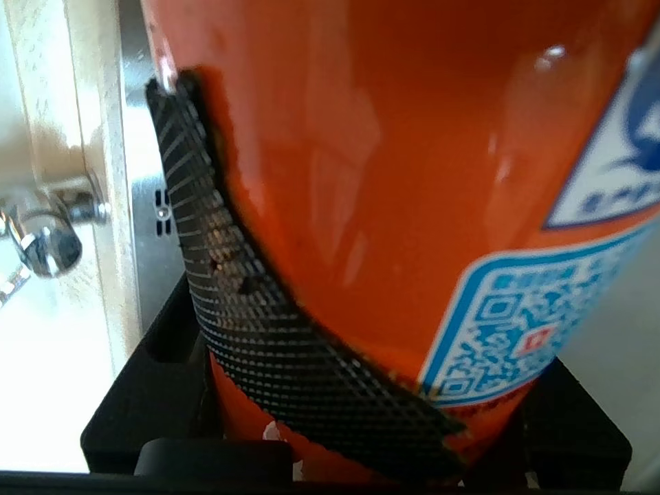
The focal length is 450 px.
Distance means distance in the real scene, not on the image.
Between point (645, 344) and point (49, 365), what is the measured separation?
0.585 metres

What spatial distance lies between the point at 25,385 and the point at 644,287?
0.616 metres

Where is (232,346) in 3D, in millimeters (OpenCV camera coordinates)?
(-16, 16, 70)

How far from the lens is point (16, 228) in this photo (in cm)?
32.3

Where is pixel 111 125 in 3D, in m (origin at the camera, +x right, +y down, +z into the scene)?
(-0.174, -0.097, 0.341)

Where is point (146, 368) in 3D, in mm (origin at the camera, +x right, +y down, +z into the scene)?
(-36, 24, 83)

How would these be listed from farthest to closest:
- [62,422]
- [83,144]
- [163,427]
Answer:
[62,422]
[83,144]
[163,427]

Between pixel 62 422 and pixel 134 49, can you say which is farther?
pixel 62 422

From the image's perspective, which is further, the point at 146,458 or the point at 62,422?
the point at 62,422

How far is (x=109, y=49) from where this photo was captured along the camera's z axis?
1.030ft

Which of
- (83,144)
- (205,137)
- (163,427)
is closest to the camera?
(205,137)

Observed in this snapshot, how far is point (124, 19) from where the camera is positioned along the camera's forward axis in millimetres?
298

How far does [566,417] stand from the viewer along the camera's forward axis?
0.084 m

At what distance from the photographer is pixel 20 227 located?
0.322m

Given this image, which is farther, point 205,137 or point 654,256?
point 654,256

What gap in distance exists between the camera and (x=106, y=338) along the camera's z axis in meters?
0.545

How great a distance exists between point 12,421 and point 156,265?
1.028ft

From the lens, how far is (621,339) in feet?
1.001

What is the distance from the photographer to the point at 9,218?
0.328m

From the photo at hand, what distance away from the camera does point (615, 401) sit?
12.37 inches

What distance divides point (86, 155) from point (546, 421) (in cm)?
42.3

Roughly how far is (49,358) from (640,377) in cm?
57.5

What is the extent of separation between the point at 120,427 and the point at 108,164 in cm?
33.1
